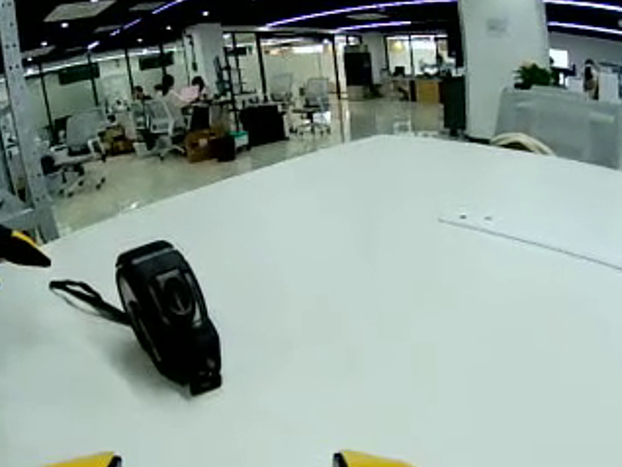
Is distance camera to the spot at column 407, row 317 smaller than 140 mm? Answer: No
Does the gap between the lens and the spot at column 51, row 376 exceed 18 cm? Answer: Yes
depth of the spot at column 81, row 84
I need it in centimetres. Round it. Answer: 473 cm
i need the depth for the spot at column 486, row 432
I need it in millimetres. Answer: 209 mm
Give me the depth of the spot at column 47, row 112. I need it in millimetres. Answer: 4520 mm
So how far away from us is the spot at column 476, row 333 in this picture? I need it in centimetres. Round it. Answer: 30 cm
